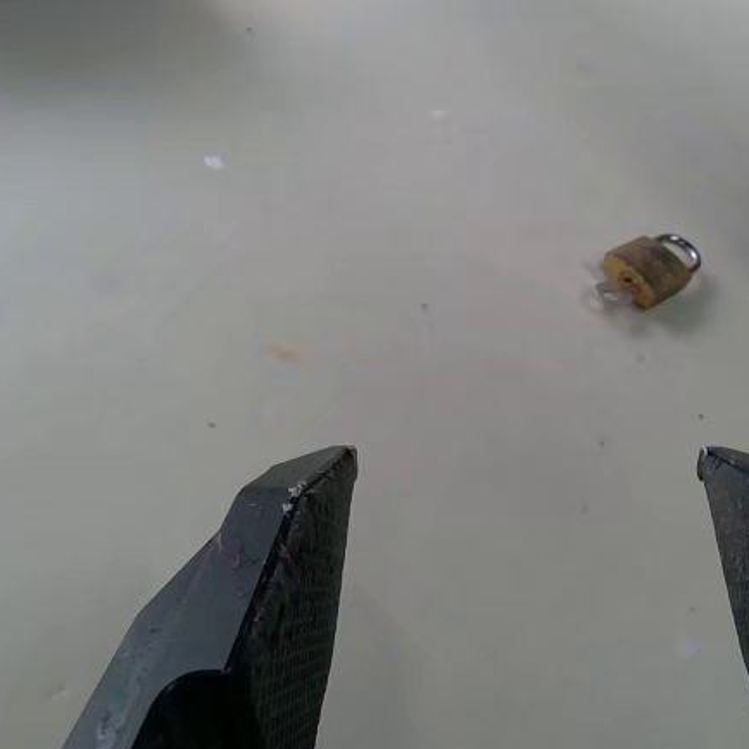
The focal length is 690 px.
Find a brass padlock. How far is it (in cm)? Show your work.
Pixel: (644, 271)
Edges: (632, 242), (662, 301)
Size in pixels = sqrt((662 - 632)^2 + (301 - 242)^2) = 66 px
True size ≈ 2.2 cm
Distance = focal length * true size / size in pixels = 690 * 2.2 / 66 = 23.0 cm
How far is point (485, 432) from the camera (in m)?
0.175
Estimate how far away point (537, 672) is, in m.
0.131
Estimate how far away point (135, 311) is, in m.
0.167
